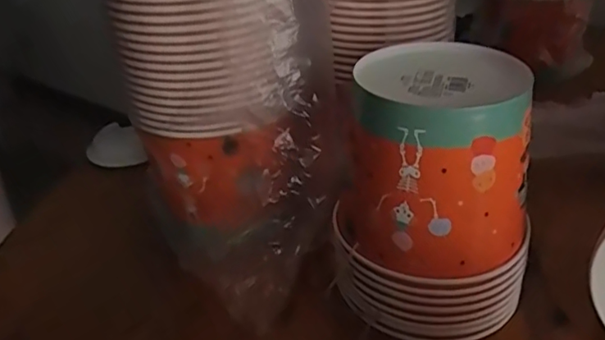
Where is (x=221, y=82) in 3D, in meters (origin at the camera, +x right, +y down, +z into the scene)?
(-0.065, -0.070, 0.468)

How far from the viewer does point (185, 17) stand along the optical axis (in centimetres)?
43.2

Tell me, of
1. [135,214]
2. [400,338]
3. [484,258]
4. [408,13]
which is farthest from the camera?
[135,214]

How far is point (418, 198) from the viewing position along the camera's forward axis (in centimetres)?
40.1

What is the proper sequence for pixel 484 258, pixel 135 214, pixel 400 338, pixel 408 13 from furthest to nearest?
pixel 135 214, pixel 408 13, pixel 400 338, pixel 484 258

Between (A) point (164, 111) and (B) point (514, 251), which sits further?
(A) point (164, 111)

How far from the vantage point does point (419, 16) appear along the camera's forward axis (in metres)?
0.543

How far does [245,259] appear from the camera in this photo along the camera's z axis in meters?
0.491

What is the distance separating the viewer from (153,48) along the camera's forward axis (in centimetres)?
43.8

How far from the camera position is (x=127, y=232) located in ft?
1.958

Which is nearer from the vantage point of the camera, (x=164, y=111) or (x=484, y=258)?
(x=484, y=258)

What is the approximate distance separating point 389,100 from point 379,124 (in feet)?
0.071

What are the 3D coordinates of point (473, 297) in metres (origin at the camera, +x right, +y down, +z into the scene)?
(0.130, 0.097, 0.435)

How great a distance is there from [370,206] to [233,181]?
0.154 m

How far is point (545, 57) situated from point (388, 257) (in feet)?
1.877

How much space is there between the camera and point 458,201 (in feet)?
1.305

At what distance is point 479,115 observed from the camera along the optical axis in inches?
15.06

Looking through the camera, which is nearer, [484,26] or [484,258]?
[484,258]

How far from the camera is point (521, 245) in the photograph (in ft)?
1.467

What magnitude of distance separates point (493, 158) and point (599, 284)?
0.390 ft

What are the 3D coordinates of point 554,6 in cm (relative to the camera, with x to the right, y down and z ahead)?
(35.7, -23.1, 81.0)

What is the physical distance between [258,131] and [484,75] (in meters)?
0.190
